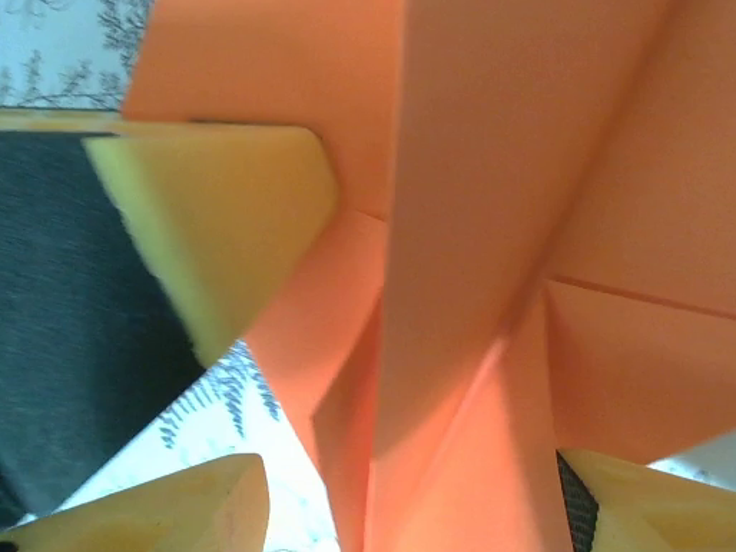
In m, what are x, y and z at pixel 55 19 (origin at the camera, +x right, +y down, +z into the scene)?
(-0.103, -0.084, 0.186)

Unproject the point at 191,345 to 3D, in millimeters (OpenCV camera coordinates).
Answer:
(-25, 10, 81)

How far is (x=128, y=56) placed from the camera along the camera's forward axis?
0.166 meters

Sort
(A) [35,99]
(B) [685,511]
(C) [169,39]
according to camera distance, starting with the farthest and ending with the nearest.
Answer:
(A) [35,99] > (C) [169,39] > (B) [685,511]

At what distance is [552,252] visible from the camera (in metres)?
0.097

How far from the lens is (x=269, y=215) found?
8.9cm

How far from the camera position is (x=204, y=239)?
7.9 centimetres

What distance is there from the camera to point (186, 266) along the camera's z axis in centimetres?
7.8

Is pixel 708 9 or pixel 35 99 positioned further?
pixel 35 99

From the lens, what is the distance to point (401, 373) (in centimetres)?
9.3

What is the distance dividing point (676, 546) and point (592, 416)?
0.126 ft

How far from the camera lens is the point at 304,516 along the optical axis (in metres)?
0.162

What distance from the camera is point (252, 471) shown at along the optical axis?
8.5 centimetres

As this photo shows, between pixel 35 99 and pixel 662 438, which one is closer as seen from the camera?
pixel 662 438

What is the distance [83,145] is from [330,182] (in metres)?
0.042

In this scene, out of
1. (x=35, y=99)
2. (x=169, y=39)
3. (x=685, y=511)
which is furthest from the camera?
(x=35, y=99)

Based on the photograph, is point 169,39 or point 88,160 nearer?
point 88,160

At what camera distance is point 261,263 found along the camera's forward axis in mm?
88

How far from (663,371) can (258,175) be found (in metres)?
0.075

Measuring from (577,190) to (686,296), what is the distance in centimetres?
2.5

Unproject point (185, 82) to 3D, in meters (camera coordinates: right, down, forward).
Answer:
(-0.030, -0.032, 0.094)
